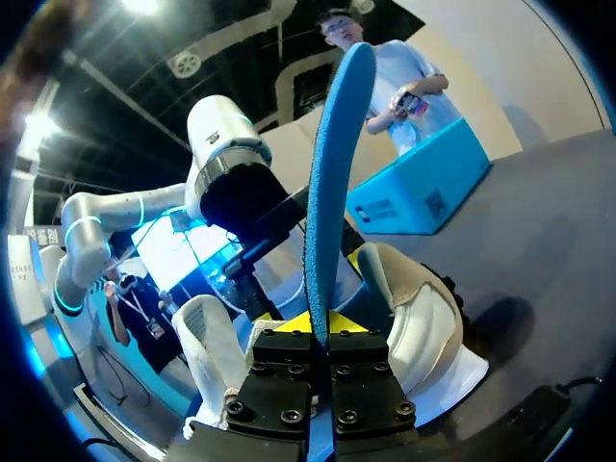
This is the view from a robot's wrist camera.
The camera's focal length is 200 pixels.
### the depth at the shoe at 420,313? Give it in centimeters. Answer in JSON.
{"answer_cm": 9.1}

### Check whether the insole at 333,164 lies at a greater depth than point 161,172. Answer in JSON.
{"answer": false}

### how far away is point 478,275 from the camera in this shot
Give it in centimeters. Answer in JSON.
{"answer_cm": 16.9}

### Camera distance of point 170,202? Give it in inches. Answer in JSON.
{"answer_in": 20.2}

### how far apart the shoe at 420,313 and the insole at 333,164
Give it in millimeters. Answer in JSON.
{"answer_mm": 84}

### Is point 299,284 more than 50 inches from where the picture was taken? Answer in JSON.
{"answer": false}

